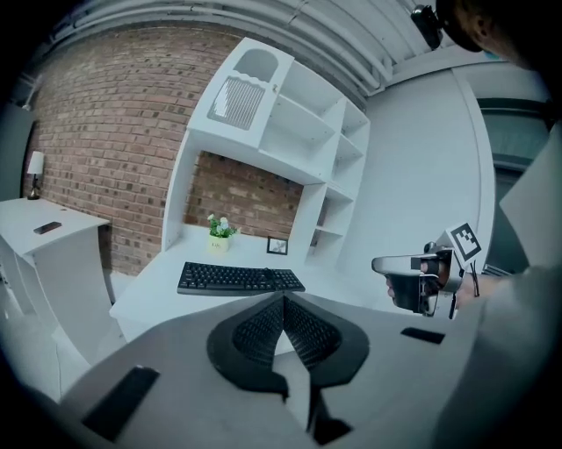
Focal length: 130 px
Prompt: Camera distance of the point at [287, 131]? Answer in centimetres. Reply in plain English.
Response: The z-distance from the camera to the point at [287, 131] is 77.3 cm.

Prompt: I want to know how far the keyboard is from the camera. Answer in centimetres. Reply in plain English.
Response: The range from the camera to the keyboard is 41.9 cm.

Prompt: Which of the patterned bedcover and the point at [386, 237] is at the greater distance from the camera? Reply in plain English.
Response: I don't see any patterned bedcover in this image.

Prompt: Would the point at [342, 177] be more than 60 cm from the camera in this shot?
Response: Yes

